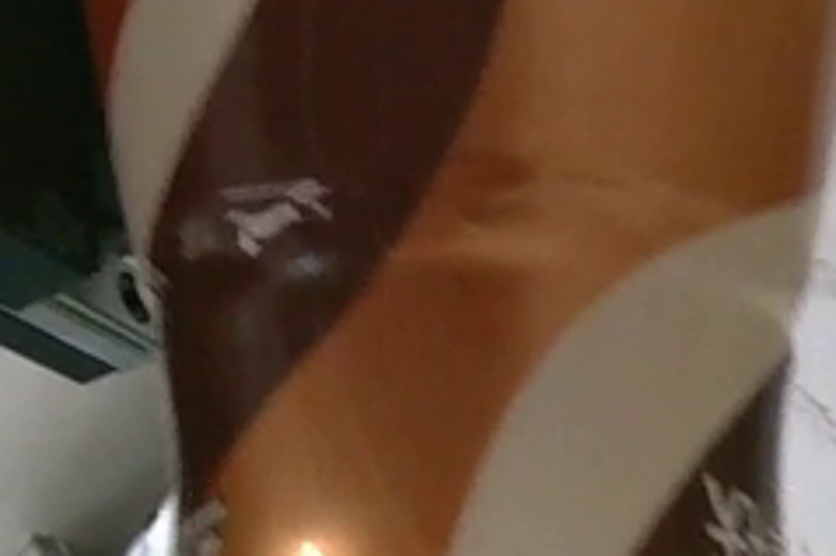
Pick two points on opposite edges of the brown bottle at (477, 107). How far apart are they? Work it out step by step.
Actual span ≈ 4.4 cm
Edges: (108, 119), (829, 96)
Span in pixels = √((829 - 108)² + (119 - 96)²) = 721 px
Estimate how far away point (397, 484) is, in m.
0.069
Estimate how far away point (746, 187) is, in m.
0.079
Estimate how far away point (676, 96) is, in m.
0.076
